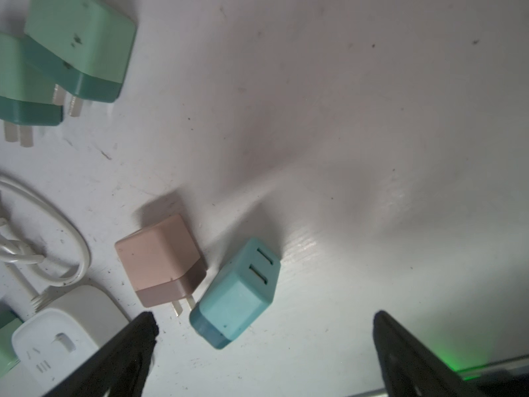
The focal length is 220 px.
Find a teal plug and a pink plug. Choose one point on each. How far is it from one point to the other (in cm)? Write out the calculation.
Teal plug: pixel (236, 292), depth ≈ 11.1 cm
Pink plug: pixel (160, 261), depth ≈ 13.4 cm
Difference in the image plane ≈ 4.9 cm
Depth difference = 13.4 - 11.1 = 2.3 cm
Total distance = sqrt(difference in the image plane^2 + depth difference^2) = sqrt(4.9^2 + 2.3^2) = 5.4 cm
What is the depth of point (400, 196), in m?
0.119
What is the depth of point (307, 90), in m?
0.115
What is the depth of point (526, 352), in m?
0.125
